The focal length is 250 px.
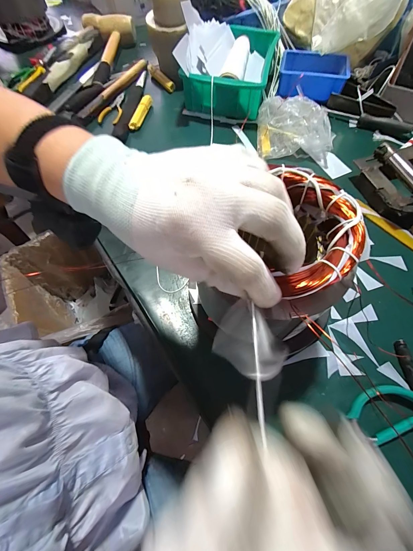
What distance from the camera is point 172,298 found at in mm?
359

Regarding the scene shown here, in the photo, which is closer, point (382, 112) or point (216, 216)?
point (216, 216)

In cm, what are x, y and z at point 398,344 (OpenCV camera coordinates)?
(24.6, 8.9, 31.6)

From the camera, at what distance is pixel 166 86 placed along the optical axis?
0.59 meters

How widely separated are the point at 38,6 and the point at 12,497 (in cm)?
102.9

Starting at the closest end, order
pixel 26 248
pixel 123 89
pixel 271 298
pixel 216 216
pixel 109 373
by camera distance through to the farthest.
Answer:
pixel 216 216
pixel 271 298
pixel 109 373
pixel 123 89
pixel 26 248

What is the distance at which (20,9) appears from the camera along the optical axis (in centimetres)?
63.8

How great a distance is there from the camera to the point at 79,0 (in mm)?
865

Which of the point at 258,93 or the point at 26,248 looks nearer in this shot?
the point at 258,93

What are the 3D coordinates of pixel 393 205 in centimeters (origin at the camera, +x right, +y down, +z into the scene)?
(29.7, -11.1, 39.2)

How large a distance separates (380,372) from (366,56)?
0.69 meters

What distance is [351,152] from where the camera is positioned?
524 mm

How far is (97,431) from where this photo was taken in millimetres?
274

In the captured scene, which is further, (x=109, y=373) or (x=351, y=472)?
(x=109, y=373)

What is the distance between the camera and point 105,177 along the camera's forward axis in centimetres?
16.9

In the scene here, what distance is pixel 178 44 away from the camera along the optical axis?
1.568 feet

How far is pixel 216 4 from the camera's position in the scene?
0.56m

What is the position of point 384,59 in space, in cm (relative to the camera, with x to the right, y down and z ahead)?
(40.1, -48.7, 55.8)

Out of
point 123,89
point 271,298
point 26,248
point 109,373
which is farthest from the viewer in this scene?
point 26,248

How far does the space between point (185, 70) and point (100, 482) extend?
66.2 centimetres

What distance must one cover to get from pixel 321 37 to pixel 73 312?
1.13m

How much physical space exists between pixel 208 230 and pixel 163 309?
23.4 cm

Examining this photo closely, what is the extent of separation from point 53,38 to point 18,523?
3.498 ft
